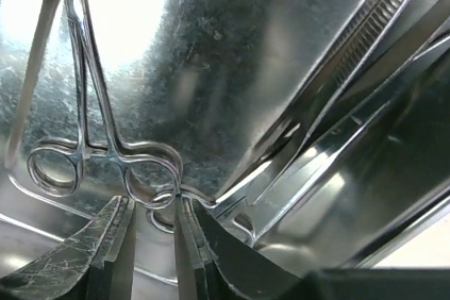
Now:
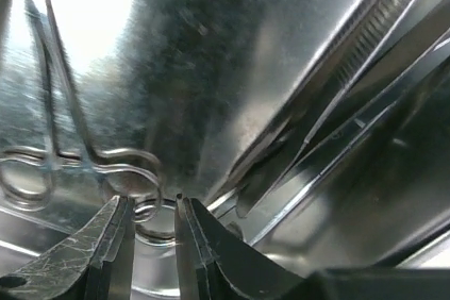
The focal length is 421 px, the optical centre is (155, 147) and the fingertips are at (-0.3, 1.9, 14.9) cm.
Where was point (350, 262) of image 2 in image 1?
[349, 253]
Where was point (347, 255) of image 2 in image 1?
[346, 243]
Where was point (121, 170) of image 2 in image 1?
[144, 160]
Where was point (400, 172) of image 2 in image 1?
[393, 166]
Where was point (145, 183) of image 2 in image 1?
[164, 173]
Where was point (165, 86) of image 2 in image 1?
[184, 85]
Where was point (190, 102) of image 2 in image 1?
[206, 99]
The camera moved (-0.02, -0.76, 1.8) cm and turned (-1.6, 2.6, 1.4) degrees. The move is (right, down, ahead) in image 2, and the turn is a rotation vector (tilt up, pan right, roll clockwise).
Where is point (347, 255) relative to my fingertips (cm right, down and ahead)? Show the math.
In image 1: (346, 243)
Lens distortion: small
With the camera's turn undone = (346, 243) rotated by (1.6, -2.6, -1.4) degrees = (324, 225)
Disparity in y = 225 − 255 = -30 px
Pixels from centre = 225 − 147 = 78 px
Depth = (focal length × move down − pixels from centre × move ahead) / disparity = (421 × (-0.76) − 78 × 1.8) / (-30) = (-319.96 − 140.4) / (-30) = -460.36 / (-30) = 15.3 cm
Right of the camera = (x − centre x) × depth / focal length = (347 − 155) × 15.3 / 421 = 7.0 cm
Down from the camera = (y − centre y) × depth / focal length = (255 − 147) × 15.3 / 421 = 3.9 cm
From the fingertips = (right, down, depth) − fingertips = (7.0, 3.9, 15.3) − (-0.3, 1.9, 14.9) = (7.3, 2.0, 0.4) cm
Would closing now pinch that exact spot? no
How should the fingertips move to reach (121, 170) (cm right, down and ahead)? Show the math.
In image 1: (144, 160)
Lens distortion: small
With the camera's turn undone = (144, 160) rotated by (1.6, -2.6, -1.4) degrees = (125, 149)
Disparity in y = 149 − 170 = -21 px
Pixels from centre = 149 − 147 = 2 px
Depth = (focal length × move down − pixels from centre × move ahead) / disparity = (421 × (-0.76) − 2 × 1.8) / (-21) = (-319.96 − 3.6) / (-21) = -323.56 / (-21) = 15.4 cm
Right of the camera = (x − centre x) × depth / focal length = (121 − 155) × 15.4 / 421 = -1.2 cm
Down from the camera = (y − centre y) × depth / focal length = (170 − 147) × 15.4 / 421 = 0.8 cm
From the fingertips = (right, down, depth) − fingertips = (-1.2, 0.8, 15.4) − (-0.3, 1.9, 14.9) = (-0.9, -1.1, 0.5) cm
Would closing now pinch that exact spot? maybe
